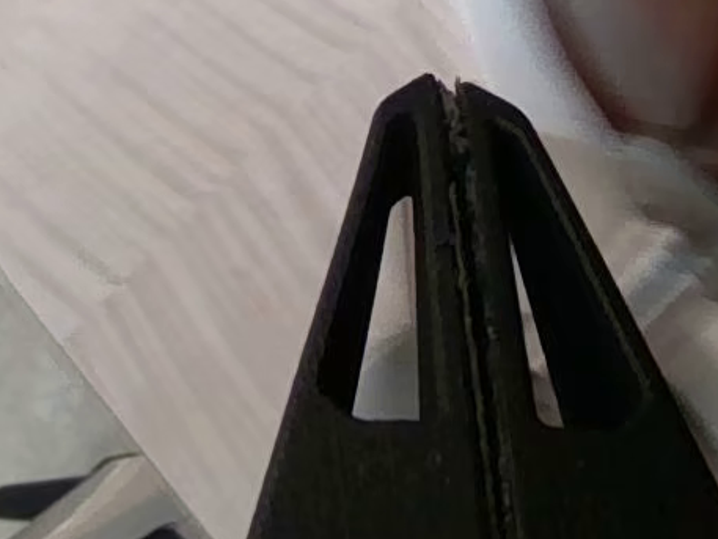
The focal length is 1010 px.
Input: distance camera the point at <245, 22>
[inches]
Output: Around 16.8 inches.
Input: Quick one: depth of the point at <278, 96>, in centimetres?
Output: The depth is 41.4 centimetres.
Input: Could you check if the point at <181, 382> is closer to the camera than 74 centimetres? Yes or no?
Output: yes
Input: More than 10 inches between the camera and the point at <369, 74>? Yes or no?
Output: yes
